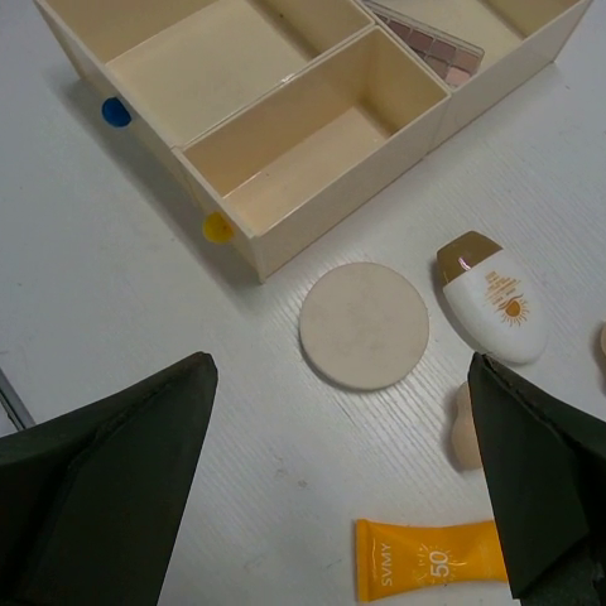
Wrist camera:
Q: Looking at the image, is the orange tube at (432, 558) situated on the gripper's left or right?
A: Right
Q: distance left right from fingers to the round cream puff at (364, 325)?
A: 0.7 cm right
Q: After a 5.5 cm push forward along its pointing axis, is the end effector still shy of the round cream puff at (364, 325)? (Y/N)
A: Y
